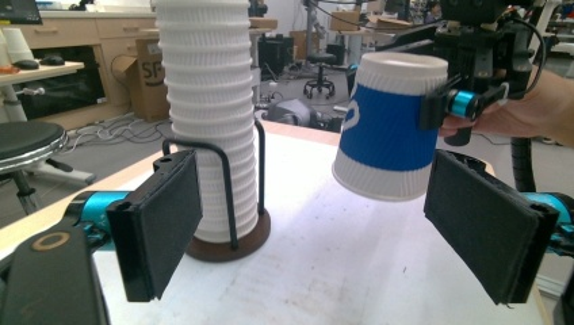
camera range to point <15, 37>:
1231mm
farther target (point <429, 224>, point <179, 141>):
point <429, 224>
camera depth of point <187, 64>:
232mm
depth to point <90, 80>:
2368mm
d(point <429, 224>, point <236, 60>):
297mm
